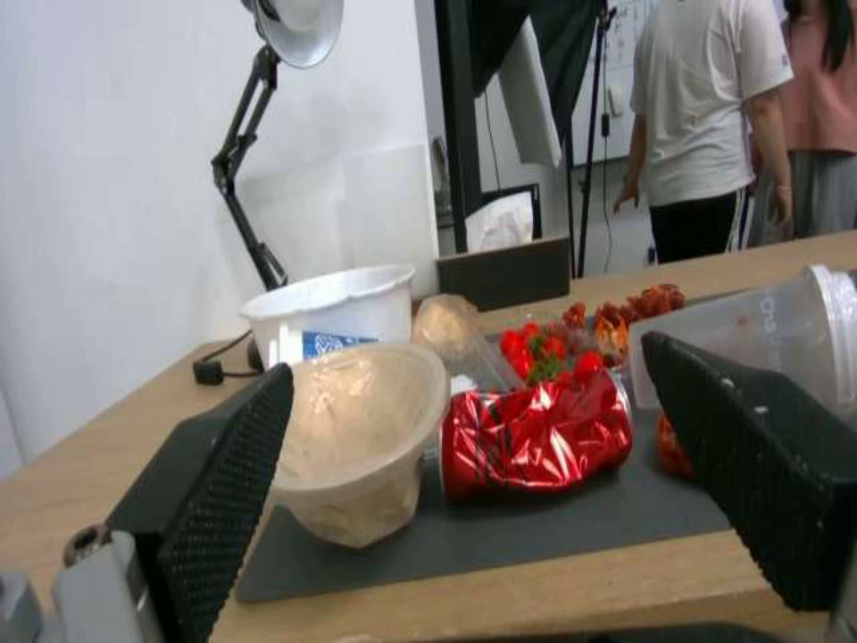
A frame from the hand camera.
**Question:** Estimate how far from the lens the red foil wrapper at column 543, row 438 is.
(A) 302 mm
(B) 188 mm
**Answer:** (A)

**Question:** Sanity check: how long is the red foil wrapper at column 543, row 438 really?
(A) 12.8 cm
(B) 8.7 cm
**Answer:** (A)

